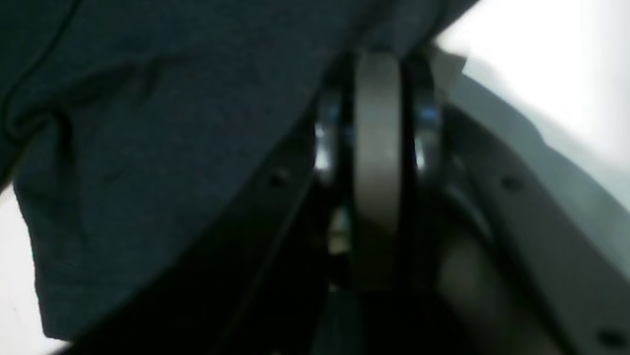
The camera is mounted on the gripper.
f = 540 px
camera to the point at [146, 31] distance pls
Roughly 16.4 centimetres.
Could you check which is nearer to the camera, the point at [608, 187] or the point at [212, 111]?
the point at [608, 187]
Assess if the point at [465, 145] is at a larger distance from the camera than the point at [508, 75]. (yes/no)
No
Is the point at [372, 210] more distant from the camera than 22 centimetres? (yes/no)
No
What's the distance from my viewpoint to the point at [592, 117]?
It's about 10.2 centimetres away.
